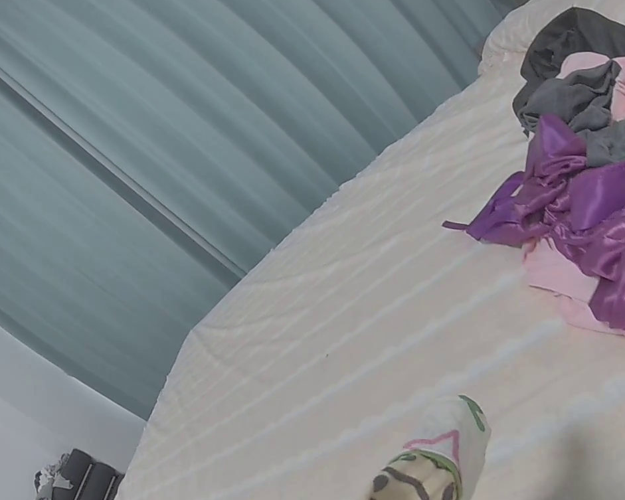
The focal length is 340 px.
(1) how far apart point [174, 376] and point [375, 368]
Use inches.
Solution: ~40.9 inches
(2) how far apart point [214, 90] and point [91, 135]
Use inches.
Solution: ~23.0 inches
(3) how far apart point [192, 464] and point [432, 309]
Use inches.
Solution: ~19.3 inches
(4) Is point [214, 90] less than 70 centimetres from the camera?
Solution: No
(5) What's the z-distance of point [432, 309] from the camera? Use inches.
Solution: ~13.6 inches
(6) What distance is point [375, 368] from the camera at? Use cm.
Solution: ~34.3 centimetres
